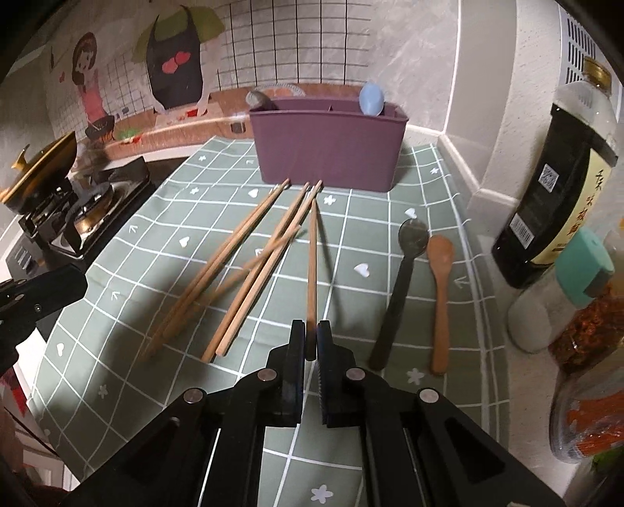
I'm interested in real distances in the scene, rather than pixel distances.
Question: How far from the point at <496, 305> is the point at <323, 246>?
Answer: Roughly 17.7 cm.

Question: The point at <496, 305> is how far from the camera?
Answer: Roughly 16.5 cm.

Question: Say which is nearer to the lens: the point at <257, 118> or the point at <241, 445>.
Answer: The point at <241, 445>.

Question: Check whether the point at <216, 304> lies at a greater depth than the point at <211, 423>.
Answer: Yes.

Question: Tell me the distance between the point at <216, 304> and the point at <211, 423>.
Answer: Roughly 14.3 cm.

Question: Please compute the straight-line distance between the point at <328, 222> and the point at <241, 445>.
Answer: Roughly 23.3 cm.

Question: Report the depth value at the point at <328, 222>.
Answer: Roughly 25.8 cm.

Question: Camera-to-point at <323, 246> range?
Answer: Roughly 23.7 cm.

